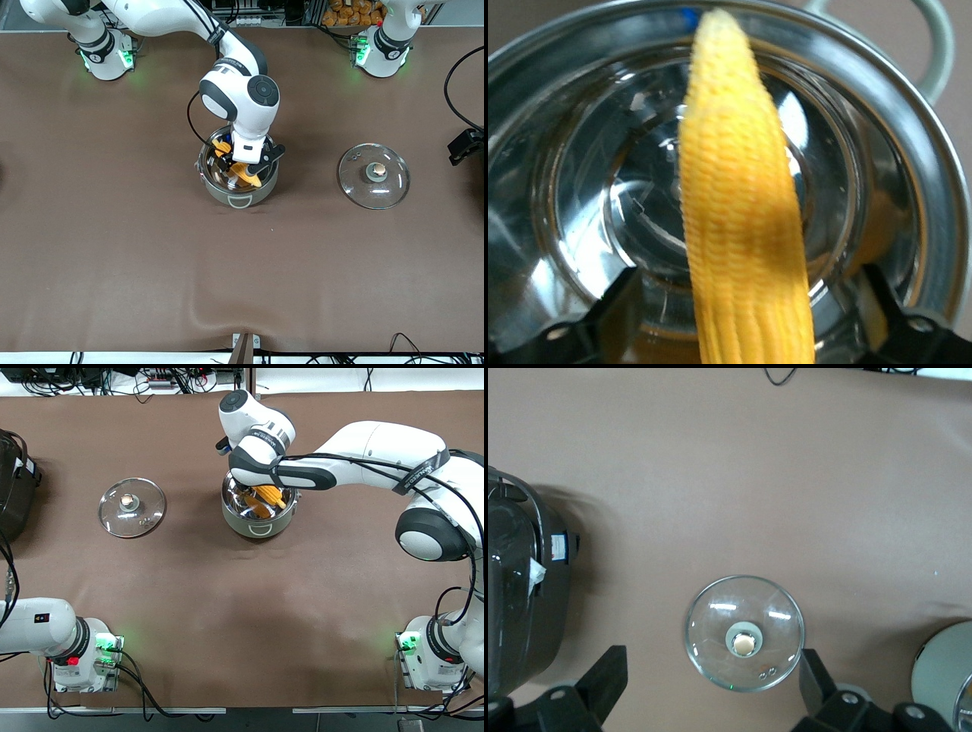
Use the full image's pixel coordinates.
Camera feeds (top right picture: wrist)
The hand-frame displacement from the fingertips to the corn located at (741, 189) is 0 cm to the left, 4 cm up and 1 cm back.
